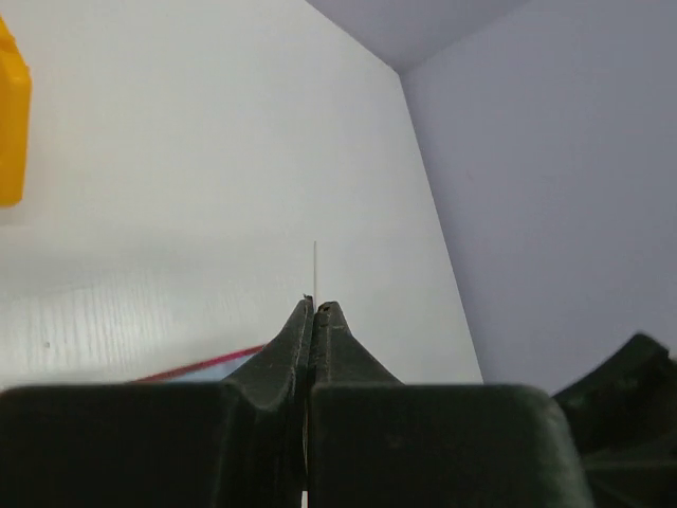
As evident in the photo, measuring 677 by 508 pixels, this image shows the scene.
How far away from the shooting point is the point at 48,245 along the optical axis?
0.24 meters

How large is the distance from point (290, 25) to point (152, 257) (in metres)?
0.41

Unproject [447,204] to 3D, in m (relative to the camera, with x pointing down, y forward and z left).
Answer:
(-0.107, 0.815, -0.210)

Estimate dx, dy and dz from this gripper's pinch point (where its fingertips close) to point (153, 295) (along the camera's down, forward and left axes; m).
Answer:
(0.007, 0.140, 0.125)

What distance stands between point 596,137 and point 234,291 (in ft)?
2.11

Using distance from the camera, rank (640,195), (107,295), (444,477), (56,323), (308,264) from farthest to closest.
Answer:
1. (640,195)
2. (308,264)
3. (107,295)
4. (56,323)
5. (444,477)

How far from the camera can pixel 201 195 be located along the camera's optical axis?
13.74 inches

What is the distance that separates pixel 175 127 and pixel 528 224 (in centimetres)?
61.2

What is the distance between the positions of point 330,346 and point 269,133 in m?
0.39

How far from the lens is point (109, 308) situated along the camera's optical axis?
0.26 metres

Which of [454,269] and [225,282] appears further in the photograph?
[454,269]

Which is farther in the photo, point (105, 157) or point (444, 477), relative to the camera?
point (105, 157)

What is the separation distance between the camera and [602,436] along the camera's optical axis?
0.28m

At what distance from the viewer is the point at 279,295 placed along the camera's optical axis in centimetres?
39.1

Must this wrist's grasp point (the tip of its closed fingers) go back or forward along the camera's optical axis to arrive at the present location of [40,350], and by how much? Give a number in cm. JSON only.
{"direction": "forward", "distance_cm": 7.7}

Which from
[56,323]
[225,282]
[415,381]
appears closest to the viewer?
[56,323]

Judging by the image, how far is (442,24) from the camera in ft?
2.42

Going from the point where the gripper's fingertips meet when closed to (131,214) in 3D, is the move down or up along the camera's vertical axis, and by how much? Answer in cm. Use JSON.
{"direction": "up", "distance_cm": 5.1}

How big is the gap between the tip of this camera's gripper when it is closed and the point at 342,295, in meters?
0.32

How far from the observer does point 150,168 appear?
316 mm

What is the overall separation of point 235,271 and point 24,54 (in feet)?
0.67

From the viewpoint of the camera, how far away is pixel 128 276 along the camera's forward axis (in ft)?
0.91

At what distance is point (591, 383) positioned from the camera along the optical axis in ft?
0.91

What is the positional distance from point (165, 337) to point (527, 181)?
664mm

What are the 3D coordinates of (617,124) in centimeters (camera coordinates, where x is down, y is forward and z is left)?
(-21.5, 65.4, -44.1)

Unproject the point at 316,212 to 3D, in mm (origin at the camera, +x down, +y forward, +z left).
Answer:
(-54, 479, 28)

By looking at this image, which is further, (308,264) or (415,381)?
(415,381)
